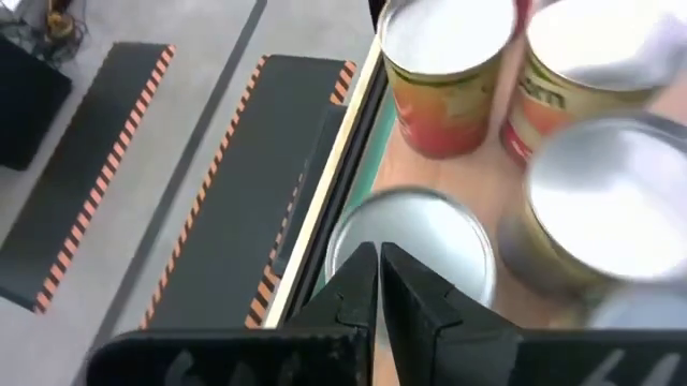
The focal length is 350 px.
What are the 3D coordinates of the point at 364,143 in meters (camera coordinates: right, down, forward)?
(0.022, -0.066, 0.433)

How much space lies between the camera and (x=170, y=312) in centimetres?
134.6

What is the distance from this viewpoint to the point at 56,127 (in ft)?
6.287

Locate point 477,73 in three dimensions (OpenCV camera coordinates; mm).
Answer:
(64, -60, 169)

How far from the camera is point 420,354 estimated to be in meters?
0.066

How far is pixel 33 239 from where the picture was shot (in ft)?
5.530

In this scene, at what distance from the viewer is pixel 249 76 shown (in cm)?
166.6

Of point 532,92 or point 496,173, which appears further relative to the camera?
point 496,173

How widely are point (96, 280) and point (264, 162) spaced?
0.918 m

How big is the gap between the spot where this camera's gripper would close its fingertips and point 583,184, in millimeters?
89

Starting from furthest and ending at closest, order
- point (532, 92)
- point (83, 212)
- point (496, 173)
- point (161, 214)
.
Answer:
point (83, 212) > point (161, 214) > point (496, 173) > point (532, 92)

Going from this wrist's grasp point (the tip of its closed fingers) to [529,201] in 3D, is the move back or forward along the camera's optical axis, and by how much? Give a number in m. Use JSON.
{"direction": "forward", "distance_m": 0.028}

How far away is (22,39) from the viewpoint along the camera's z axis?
210.6 cm

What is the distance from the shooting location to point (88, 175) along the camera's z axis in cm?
172.7

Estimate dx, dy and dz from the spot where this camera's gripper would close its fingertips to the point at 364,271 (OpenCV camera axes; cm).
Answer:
(-0.6, -0.1, -2.8)

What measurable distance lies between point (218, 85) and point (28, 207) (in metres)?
1.172

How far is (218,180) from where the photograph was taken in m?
1.483

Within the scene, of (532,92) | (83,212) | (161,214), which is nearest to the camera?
(532,92)

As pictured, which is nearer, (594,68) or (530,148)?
(594,68)

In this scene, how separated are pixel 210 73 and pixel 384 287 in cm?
190.1

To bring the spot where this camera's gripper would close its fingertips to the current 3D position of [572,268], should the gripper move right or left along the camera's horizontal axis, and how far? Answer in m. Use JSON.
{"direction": "right", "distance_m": 0.079}

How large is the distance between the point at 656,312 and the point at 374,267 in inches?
4.73

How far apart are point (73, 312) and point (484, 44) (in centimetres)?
191.2

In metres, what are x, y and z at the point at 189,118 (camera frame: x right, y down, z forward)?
(-0.761, -0.377, 1.676)

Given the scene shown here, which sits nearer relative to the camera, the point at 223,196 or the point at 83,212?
the point at 223,196

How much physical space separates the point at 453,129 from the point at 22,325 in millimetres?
2114

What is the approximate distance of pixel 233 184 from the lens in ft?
4.771
